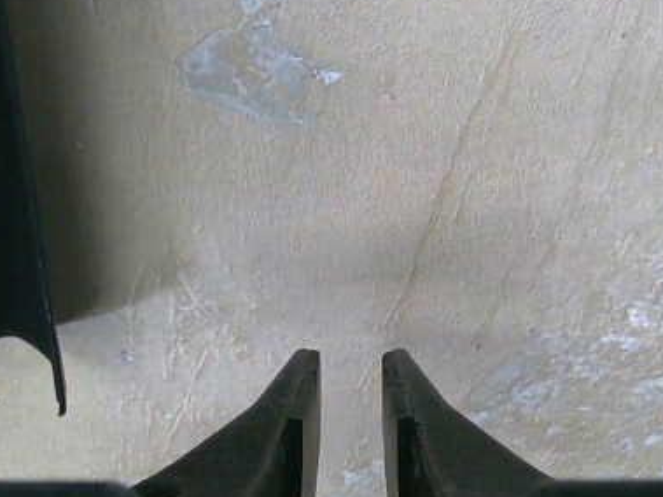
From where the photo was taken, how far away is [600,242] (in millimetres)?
160

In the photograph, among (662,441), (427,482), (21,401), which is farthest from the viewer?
(21,401)

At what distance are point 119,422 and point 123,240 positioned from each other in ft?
0.185

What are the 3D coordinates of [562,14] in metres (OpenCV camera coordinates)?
(0.049, -0.049, 0.147)

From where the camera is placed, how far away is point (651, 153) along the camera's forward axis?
0.498 feet

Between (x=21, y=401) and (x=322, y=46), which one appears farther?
(x=21, y=401)

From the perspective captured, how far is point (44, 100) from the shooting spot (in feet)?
0.565

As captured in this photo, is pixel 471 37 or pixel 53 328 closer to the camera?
pixel 471 37

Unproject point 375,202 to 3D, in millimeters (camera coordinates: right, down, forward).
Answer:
(11, -11, 166)

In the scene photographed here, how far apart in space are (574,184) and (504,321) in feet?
0.123

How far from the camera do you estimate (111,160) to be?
17.4 cm

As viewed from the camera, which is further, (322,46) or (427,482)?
(322,46)

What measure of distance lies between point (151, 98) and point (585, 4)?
10.0 cm

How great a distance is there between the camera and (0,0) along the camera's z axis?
16.3 cm

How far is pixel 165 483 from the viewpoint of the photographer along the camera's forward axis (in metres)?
0.077

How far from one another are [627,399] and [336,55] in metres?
0.111

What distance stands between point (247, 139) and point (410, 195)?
4.1 cm

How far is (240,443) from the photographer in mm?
92

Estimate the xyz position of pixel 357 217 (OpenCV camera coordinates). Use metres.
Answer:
(0.006, -0.007, 0.168)

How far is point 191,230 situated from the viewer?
6.95 inches

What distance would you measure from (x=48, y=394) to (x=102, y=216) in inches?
2.35

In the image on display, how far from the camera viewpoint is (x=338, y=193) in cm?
16.7

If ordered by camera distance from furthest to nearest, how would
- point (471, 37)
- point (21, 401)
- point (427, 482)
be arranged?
1. point (21, 401)
2. point (471, 37)
3. point (427, 482)
